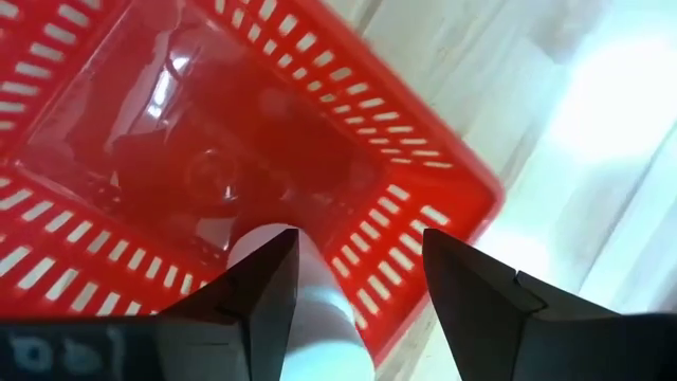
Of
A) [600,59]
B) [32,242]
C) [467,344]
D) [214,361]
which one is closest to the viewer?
[214,361]

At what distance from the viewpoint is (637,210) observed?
9.02 inches

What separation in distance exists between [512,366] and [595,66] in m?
0.19

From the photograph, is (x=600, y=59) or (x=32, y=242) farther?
(x=600, y=59)

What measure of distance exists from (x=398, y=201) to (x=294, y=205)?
4.6cm

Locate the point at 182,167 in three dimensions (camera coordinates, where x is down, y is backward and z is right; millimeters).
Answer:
(-9, -138, -62)

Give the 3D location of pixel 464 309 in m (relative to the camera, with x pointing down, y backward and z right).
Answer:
(0.028, -0.081, 0.030)

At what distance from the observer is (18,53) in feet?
0.37

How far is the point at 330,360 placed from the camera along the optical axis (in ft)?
0.26

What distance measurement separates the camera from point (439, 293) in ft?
0.31

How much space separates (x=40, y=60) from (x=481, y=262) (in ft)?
0.49

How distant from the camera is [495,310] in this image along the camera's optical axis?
0.07m

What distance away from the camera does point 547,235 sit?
210mm

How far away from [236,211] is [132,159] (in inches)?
1.74

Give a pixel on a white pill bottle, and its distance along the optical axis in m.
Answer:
(300, 307), 0.089 m

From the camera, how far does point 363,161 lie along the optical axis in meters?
0.16

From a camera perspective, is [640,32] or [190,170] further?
[640,32]

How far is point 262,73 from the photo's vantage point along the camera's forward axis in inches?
5.41
